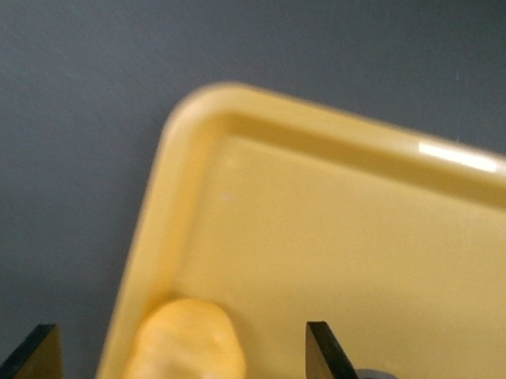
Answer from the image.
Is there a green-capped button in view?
No

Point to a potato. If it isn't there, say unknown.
[182, 377]

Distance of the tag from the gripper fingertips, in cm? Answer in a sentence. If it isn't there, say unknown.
unknown

